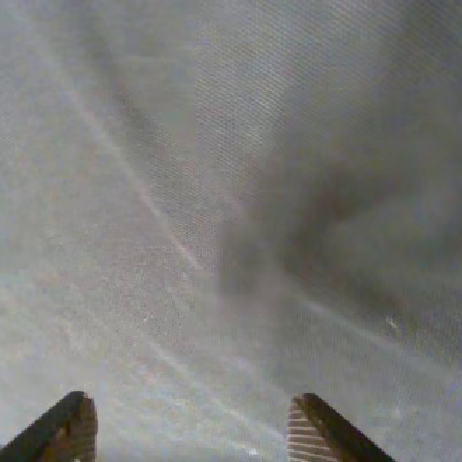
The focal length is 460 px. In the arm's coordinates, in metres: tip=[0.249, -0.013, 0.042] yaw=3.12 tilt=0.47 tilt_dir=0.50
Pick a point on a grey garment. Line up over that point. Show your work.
Grey garment: at (196, 209)
Going straight down, the gripper lands at: (263, 269)
Error right in the image ≈ -0.021 m
Error up in the image ≈ 0.015 m
Image right, in the arm's axes = (cos(yaw), sin(yaw)) = (cos(3.12), sin(3.12)) = (-1.000, 0.022)
Image up, in the arm's axes = (-sin(yaw), cos(yaw)) = (-0.022, -1.000)
Move = error right · image right + error up · image up = -0.021 · (-1.000, 0.022) + 0.015 · (-0.022, -1.000) = (0.021, -0.015) m
Goal = tip + move = (0.249, -0.013) + (0.021, -0.015) = (0.270, -0.028) m
Distance to move = √(0.021² + (-0.015)²) = 0.026 m
Lined up before moving (within 0.02 m)? 0.026 ≥ 0.02, so no
